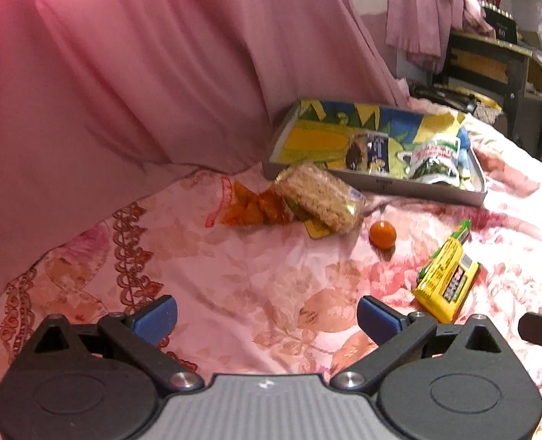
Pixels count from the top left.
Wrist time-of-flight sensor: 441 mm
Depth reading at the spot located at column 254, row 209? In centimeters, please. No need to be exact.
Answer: I'd say 35 cm.
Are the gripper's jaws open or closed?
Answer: Open
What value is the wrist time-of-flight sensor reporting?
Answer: The wrist time-of-flight sensor reports 441 mm.
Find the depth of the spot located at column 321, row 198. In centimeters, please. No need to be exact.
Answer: Depth: 33 cm.
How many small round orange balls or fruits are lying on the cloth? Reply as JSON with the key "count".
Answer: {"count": 1}
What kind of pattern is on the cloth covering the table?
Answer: It has a floral pattern in reddish and brownish tones.
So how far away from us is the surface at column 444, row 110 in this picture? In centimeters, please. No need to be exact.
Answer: Close to 53 cm.
